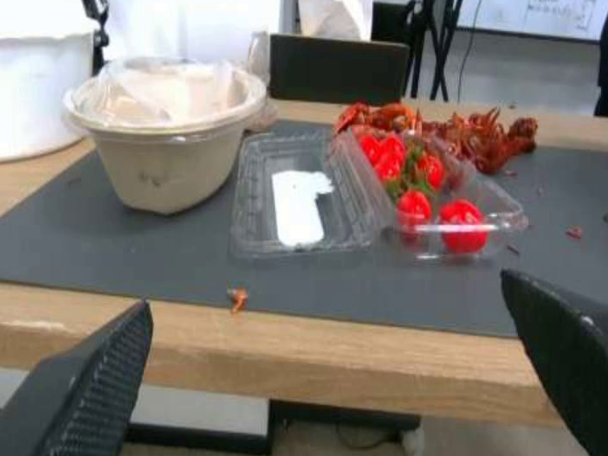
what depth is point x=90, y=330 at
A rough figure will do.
From the viewpoint of this photo, point x=90, y=330 is 22 centimetres away.
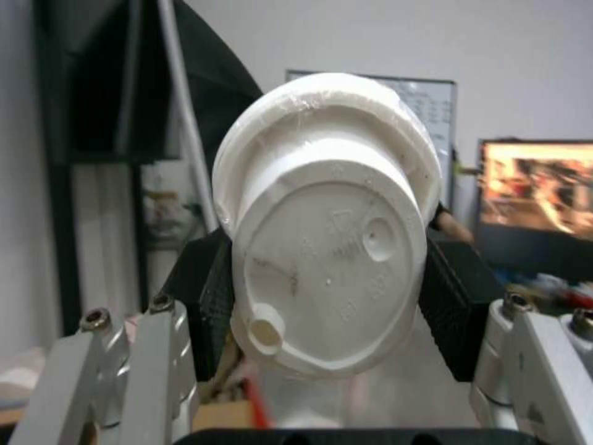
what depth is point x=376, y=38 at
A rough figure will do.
From the viewpoint of this photo, point x=376, y=38 is 233 centimetres away.
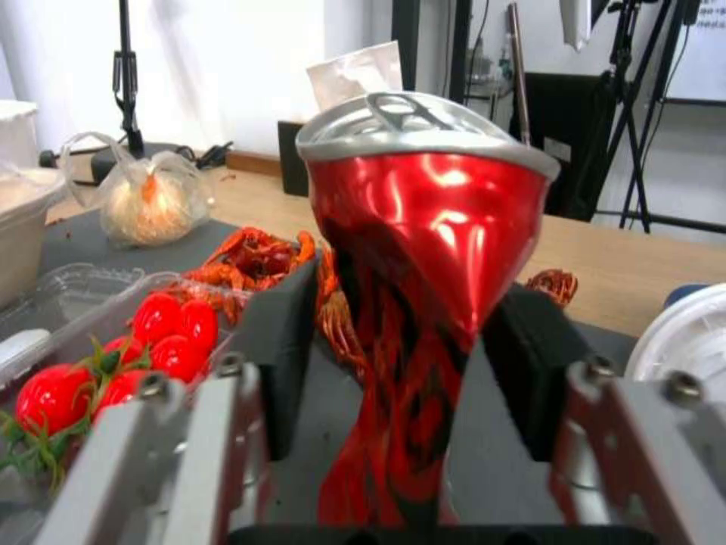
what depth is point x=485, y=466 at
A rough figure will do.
From the viewpoint of this photo, point x=485, y=466 is 19 centimetres away.
